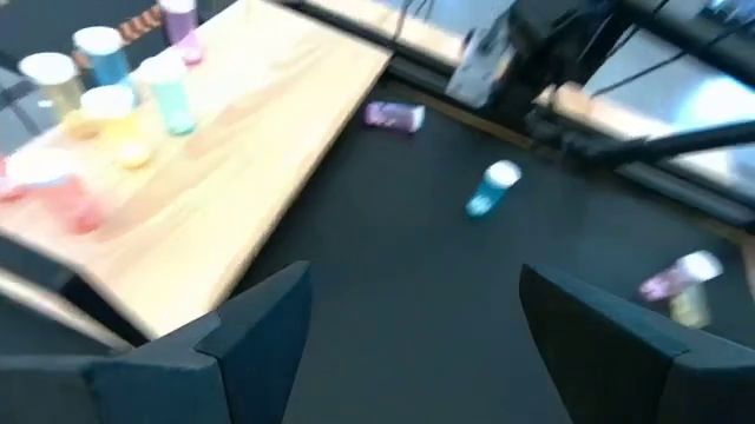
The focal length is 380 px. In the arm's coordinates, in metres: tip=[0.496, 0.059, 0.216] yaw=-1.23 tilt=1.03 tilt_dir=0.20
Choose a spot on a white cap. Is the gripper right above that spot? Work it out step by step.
White cap: at (48, 66)
Where the gripper would land: (327, 420)
Error right in the image ≈ -0.223 m
Error up in the image ≈ 0.190 m
Image right, in the arm's axes = (cos(yaw), sin(yaw)) = (cos(-1.23), sin(-1.23)) = (0.334, -0.942)
Image up, in the arm's axes = (-sin(yaw), cos(yaw)) = (0.942, 0.334)
Move = error right × image right + error up × image up = -0.223 × (0.334, -0.942) + 0.190 × (0.942, 0.334) = (0.104, 0.274) m
New position = tip + move = (0.496, 0.059) + (0.104, 0.274) = (0.600, 0.333) m
Length of the move = √(0.104² + 0.274²) = 0.293 m
Lined up (within 0.02 m)? 0.293 ≥ 0.02, so no
